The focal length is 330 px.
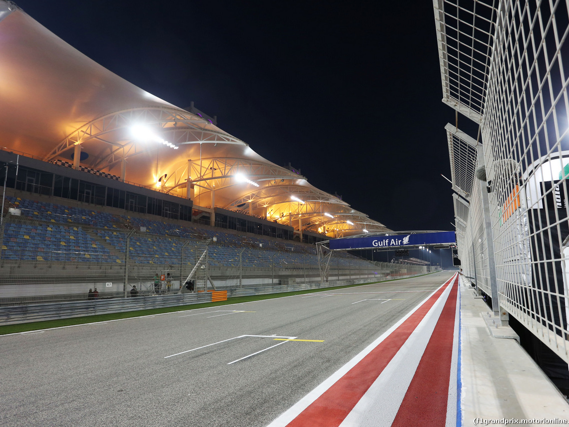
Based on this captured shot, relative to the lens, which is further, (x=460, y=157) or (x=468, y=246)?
(x=468, y=246)

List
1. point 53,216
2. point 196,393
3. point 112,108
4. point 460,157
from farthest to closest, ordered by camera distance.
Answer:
1. point 112,108
2. point 53,216
3. point 460,157
4. point 196,393

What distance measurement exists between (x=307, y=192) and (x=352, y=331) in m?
45.0

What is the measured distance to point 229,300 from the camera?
19834 mm

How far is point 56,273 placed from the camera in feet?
39.2

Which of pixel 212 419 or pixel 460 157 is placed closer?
pixel 212 419

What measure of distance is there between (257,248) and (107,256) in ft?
107

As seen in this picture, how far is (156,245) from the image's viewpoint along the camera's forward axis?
24279 mm

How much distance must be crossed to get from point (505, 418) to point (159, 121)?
3018 centimetres

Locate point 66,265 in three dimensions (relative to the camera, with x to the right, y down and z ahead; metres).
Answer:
(-8.34, 1.97, 12.13)

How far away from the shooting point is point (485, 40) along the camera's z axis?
382 cm

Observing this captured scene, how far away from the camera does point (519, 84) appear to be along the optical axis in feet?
10.8

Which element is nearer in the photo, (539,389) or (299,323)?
(539,389)

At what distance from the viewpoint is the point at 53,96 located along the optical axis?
84.0 feet

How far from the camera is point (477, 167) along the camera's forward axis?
5.39 meters

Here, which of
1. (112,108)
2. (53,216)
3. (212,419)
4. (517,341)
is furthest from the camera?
(112,108)

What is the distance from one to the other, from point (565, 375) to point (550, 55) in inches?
183

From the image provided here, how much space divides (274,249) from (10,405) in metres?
42.2

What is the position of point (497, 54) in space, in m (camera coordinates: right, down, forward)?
(2.25, -1.68, 3.55)

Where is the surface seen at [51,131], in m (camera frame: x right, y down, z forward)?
(-21.95, -7.72, 29.91)

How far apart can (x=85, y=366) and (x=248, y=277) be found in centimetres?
2249

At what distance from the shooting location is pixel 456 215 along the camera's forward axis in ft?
65.9

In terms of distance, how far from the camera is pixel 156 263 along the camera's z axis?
17458 millimetres
